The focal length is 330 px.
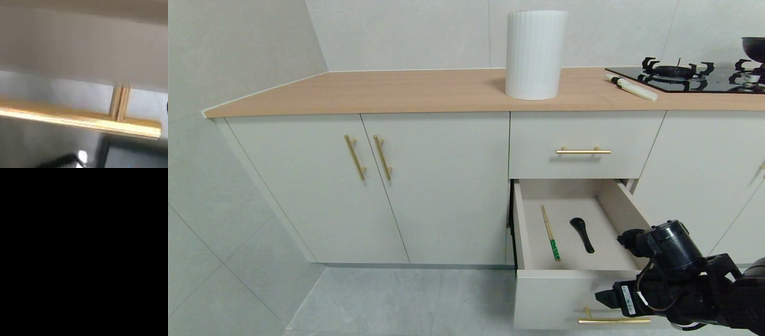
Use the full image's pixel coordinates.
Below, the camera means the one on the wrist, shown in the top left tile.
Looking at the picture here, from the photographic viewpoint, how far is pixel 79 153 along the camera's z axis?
687 mm

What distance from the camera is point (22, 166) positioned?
2.226ft

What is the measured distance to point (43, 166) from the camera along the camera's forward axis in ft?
2.235

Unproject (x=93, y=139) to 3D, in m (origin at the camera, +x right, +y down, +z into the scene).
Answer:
(0.017, 0.115, 0.688)

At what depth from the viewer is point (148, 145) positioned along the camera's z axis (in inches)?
27.02

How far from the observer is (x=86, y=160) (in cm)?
69.0

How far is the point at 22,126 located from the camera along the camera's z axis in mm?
667

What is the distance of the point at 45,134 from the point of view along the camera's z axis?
67.5 centimetres

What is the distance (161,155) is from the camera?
0.681 m
